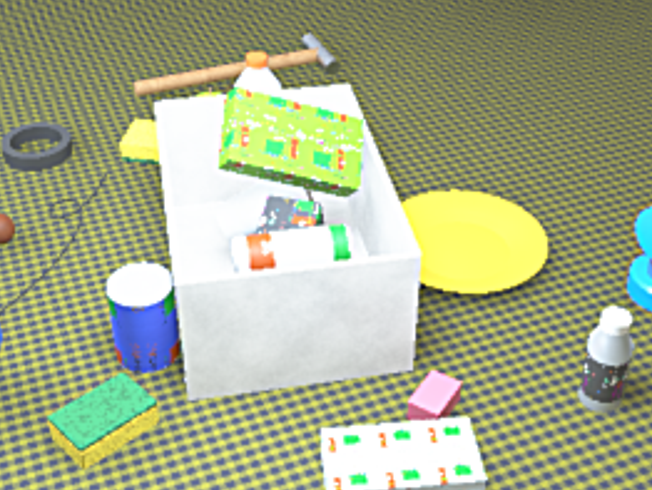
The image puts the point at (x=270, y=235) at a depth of 1.2 m.
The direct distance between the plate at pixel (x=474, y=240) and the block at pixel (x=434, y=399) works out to 0.3 m.
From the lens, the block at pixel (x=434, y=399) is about 1.2 m away.
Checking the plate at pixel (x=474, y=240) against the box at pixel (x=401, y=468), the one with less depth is the box.
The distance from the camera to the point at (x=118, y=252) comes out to 1.4 m.
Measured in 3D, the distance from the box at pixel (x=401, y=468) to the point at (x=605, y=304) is 0.4 m.
